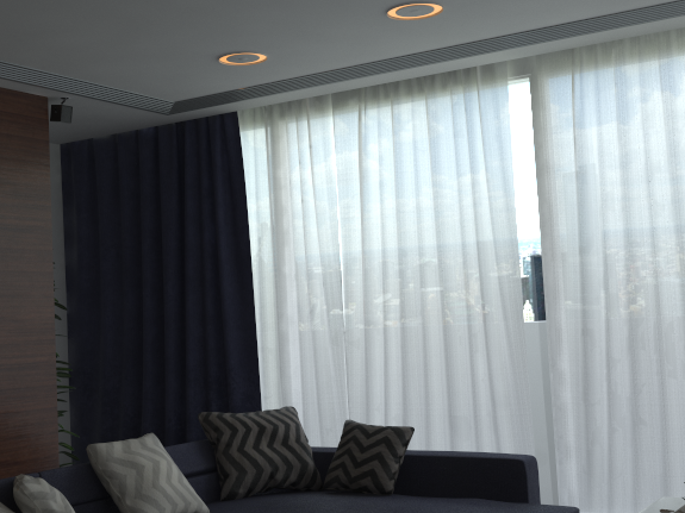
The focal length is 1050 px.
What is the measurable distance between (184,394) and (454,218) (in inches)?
85.8

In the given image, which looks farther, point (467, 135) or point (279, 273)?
point (279, 273)

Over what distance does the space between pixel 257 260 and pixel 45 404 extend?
5.47ft

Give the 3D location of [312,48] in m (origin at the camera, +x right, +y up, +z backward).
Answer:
(-0.15, 1.04, -5.24)

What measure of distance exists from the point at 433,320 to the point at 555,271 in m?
0.79

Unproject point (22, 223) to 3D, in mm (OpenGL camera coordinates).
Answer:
(-1762, 183, -5659)

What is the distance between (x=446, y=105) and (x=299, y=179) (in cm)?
104

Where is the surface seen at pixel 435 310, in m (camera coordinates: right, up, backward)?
(0.53, -0.30, -6.10)

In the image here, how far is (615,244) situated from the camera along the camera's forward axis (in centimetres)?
557

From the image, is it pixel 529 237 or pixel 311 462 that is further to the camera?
pixel 529 237

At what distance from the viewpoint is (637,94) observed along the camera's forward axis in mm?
5518

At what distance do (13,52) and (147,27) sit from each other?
746 millimetres

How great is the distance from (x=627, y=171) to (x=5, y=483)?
11.0 feet

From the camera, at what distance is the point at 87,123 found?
6717 millimetres

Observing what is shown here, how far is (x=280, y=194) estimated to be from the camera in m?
6.59

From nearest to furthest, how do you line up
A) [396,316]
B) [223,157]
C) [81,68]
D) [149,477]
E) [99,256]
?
1. [149,477]
2. [81,68]
3. [396,316]
4. [223,157]
5. [99,256]

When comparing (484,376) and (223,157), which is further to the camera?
(223,157)

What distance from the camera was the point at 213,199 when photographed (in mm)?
6813

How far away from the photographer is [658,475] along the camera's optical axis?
5.41 meters

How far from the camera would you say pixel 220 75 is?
5.67 metres

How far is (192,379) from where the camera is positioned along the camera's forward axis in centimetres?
675

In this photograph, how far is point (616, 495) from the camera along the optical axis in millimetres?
5497

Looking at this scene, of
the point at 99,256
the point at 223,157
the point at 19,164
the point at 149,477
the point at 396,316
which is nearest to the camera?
the point at 149,477
